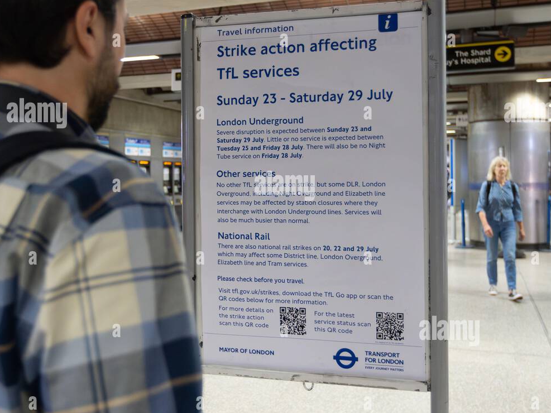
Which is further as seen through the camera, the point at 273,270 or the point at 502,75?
the point at 502,75

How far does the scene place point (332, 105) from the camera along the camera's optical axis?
6.76 feet

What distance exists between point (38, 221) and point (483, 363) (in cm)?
471

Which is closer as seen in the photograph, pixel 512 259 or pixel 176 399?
pixel 176 399

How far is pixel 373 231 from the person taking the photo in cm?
202

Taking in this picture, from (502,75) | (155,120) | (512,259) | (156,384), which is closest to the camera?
(156,384)

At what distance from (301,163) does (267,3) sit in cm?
653

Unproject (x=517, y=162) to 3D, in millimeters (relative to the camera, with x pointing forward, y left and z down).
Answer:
(11918, -5182, -937)

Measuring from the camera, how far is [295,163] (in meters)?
2.12

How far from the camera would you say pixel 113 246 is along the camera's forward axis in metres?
0.68

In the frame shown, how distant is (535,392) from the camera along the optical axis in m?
4.03

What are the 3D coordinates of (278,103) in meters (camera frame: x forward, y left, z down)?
(2.14, -0.01, -0.39)

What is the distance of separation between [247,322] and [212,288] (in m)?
0.20

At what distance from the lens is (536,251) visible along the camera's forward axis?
11784mm

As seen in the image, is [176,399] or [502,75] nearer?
[176,399]

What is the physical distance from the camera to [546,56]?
10384mm

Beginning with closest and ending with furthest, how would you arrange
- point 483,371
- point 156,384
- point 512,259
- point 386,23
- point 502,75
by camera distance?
point 156,384, point 386,23, point 483,371, point 512,259, point 502,75

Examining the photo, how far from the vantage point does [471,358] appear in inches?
193

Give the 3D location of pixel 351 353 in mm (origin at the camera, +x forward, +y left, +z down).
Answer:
(2051, -279, 539)

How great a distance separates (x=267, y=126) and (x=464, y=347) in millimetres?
3932

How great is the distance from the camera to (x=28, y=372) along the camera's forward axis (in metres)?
0.70

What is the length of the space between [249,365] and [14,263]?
1.61 m

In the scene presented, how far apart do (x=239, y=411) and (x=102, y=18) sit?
338cm
